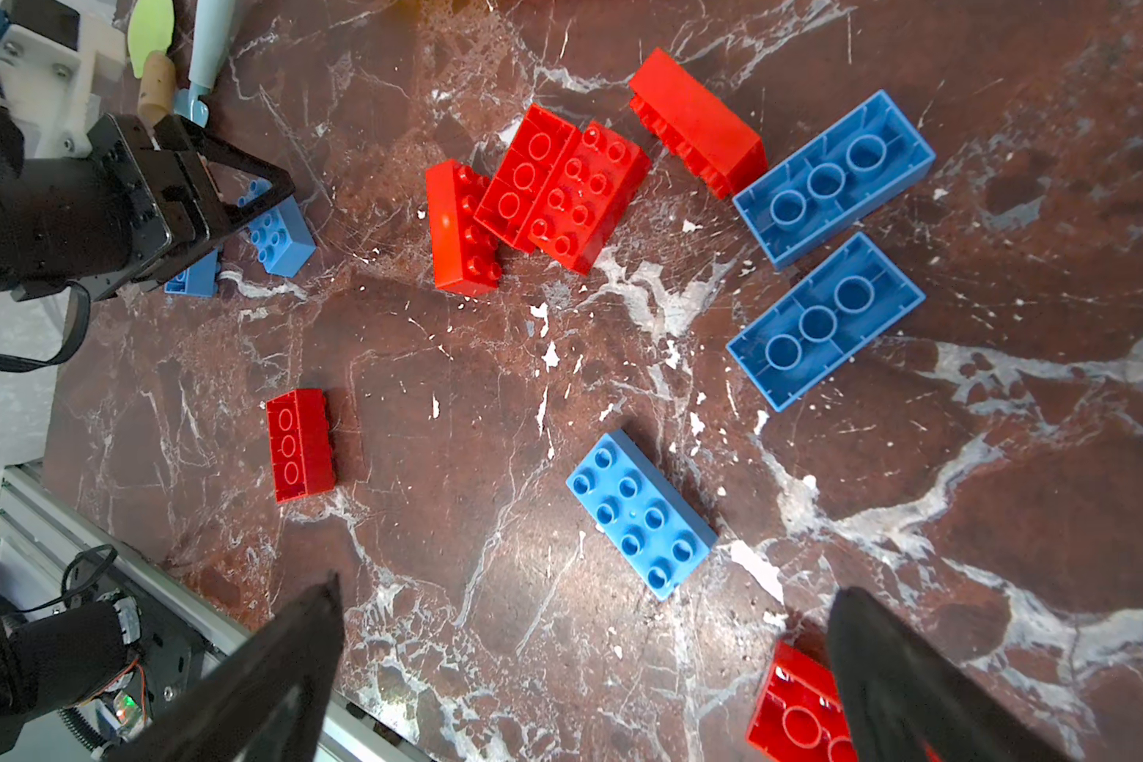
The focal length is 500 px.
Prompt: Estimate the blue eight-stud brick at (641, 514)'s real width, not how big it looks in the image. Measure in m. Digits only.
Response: 0.036

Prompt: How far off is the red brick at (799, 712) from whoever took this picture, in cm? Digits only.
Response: 18.5

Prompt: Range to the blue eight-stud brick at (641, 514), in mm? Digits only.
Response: 217

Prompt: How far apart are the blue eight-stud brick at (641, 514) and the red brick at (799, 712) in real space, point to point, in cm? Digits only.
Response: 8.6

